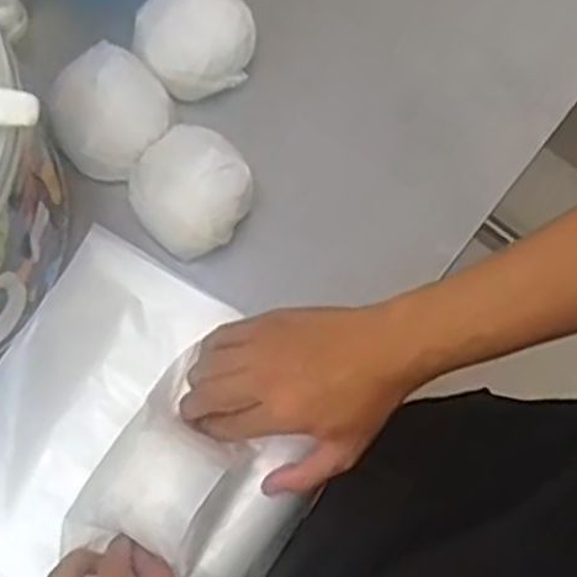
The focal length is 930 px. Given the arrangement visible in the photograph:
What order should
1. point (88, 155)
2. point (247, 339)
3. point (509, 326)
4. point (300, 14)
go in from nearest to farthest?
point (509, 326) → point (247, 339) → point (88, 155) → point (300, 14)

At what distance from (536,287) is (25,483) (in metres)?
0.36

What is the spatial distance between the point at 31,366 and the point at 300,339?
0.20m

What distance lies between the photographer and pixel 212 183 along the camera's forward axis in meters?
0.65

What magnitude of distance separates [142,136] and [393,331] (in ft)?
0.81

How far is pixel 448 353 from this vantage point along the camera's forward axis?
56.0cm

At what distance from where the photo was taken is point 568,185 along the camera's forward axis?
1563 mm

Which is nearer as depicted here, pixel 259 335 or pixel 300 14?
pixel 259 335

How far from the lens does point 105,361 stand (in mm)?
662

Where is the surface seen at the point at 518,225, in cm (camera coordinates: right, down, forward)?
(36.8, -10.0, 152.6)

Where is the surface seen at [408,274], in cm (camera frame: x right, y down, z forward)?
(8.9, -1.0, 70.0)

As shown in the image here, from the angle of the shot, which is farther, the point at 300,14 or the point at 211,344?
the point at 300,14

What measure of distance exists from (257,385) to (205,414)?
58mm

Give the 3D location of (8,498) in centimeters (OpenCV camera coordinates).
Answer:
(-19.3, 14.5, 61.9)

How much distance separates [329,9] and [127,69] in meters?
0.23

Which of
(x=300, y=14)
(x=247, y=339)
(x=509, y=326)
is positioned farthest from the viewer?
(x=300, y=14)

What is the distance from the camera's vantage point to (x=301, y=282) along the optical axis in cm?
69.0

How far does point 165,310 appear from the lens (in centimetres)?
67.1

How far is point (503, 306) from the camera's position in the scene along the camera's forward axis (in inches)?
21.22

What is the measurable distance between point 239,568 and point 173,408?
121 mm

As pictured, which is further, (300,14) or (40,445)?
(300,14)

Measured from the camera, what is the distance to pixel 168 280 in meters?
0.67

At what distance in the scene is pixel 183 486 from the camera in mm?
599
